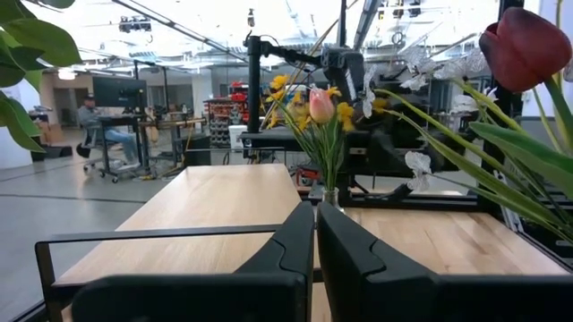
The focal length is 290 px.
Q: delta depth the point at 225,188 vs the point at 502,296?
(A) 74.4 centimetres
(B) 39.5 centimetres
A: B
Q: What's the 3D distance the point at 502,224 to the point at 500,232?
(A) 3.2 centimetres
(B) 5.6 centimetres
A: B
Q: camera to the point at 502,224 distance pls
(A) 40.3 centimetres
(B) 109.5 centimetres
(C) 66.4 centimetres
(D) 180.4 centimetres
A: C
